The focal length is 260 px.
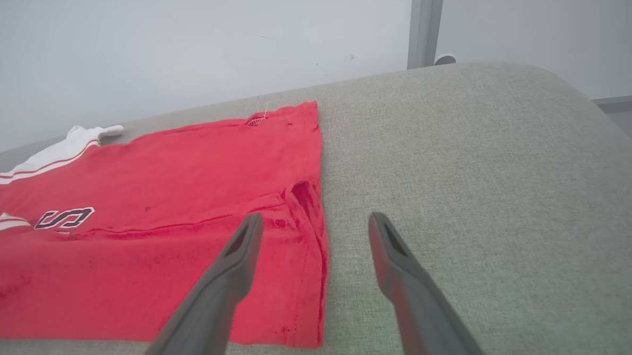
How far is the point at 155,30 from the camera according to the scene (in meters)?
0.454

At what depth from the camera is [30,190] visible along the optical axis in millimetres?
308

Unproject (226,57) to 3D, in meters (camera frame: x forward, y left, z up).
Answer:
(0.496, 0.171, 0.231)

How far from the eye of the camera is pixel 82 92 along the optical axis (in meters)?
0.534

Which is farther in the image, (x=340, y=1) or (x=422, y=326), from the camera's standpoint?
(x=340, y=1)

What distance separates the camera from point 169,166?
0.278 meters

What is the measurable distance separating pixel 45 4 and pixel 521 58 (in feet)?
3.078

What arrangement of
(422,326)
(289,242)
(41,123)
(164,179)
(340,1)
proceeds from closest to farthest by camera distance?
(422,326) → (289,242) → (164,179) → (340,1) → (41,123)

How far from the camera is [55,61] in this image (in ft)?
1.579

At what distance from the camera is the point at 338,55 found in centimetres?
50.4

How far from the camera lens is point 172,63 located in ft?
1.636

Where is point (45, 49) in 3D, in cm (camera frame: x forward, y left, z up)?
(46.3, 51.6, 24.4)

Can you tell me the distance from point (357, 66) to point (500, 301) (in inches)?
18.51

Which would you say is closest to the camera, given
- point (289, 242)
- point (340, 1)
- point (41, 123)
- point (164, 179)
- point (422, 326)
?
point (422, 326)

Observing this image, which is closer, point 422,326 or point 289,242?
point 422,326

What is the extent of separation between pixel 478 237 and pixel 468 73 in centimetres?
23.7

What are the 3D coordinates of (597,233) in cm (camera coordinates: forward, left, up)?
(16.9, -18.5, -3.7)

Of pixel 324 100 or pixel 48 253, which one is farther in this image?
pixel 324 100

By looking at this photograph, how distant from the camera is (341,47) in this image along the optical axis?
0.492 metres

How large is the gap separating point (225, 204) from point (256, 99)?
18.8 cm

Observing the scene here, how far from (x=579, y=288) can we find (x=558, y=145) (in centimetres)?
12.9

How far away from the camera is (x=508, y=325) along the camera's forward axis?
0.147 metres

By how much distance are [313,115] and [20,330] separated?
314mm
